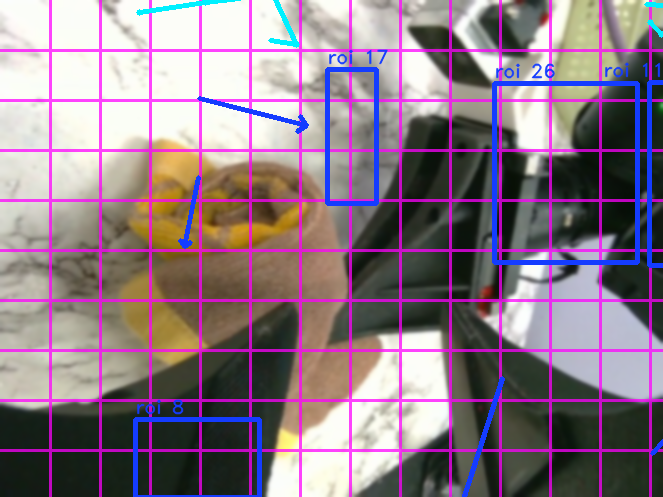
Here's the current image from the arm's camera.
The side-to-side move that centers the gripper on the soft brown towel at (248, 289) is 43 millimeters to the left.
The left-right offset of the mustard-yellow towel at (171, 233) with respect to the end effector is 68 millimeters to the left.
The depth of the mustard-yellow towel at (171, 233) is 153 millimeters.
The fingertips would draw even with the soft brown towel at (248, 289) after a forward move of 11 millimeters.
